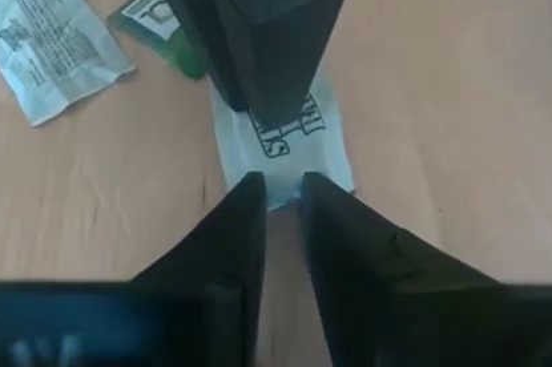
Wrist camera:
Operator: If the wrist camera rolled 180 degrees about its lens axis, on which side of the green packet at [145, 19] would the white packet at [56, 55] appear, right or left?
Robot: right
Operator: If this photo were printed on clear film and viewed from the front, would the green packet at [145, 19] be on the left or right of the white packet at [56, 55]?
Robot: right
